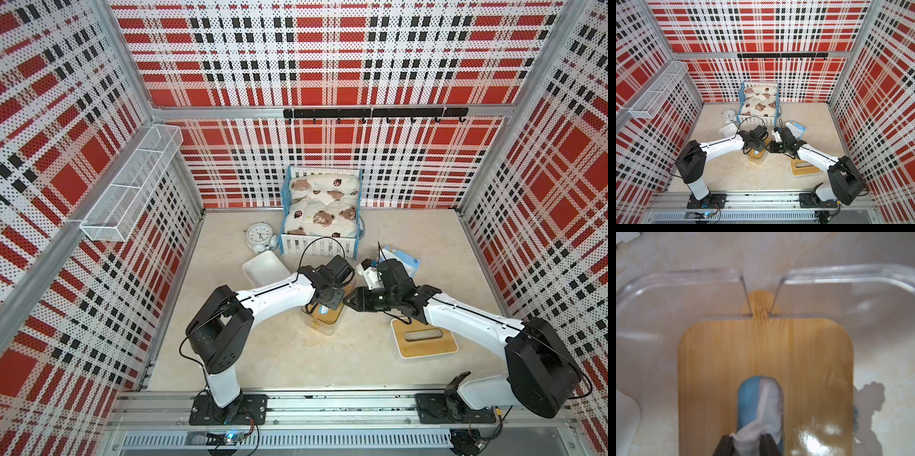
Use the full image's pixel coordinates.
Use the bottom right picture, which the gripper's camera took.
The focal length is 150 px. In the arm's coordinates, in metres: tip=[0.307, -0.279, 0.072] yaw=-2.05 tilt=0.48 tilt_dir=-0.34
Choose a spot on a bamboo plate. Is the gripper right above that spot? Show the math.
Bamboo plate: pixel (713, 364)
Going straight down, the gripper lands at: (745, 443)
Error right in the picture ≈ -0.021 m
Error up in the picture ≈ 0.047 m
Picture right, in the arm's axes = (cos(yaw), sin(yaw)) = (cos(-2.05), sin(-2.05)) = (-0.461, -0.887)
Picture up, in the arm's axes = (-sin(yaw), cos(yaw)) = (0.887, -0.461)
Move = error right · picture right + error up · picture up = -0.021 · (-0.461, -0.887) + 0.047 · (0.887, -0.461) = (0.051, -0.003) m
New position = tip + move = (0.307, -0.279) + (0.051, -0.003) = (0.358, -0.282) m
Distance to move = √(0.051² + (-0.003)²) = 0.051 m
Lined up (within 0.02 m)? 0.051 ≥ 0.02, so no
